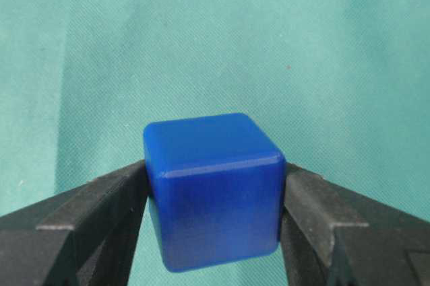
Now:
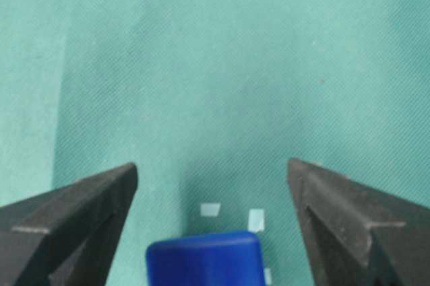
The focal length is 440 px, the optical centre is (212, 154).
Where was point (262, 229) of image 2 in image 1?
moved
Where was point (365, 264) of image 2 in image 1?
on the gripper
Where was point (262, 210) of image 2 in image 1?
moved
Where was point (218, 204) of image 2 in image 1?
moved
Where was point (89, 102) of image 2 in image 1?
[88, 88]
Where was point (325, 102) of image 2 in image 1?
[291, 85]
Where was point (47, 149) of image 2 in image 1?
[51, 129]
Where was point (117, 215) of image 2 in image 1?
on the gripper
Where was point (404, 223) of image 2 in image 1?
on the gripper
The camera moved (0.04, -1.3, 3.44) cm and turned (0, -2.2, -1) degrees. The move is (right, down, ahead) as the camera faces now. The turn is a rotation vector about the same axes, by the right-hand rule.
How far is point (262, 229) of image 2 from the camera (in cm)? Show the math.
Same point in image 1: it moved, so can't triangulate
Depth ~ 19.8 cm
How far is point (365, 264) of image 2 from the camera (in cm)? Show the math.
Same point in image 1: it moves with the camera, so can't triangulate
Depth ~ 9.4 cm
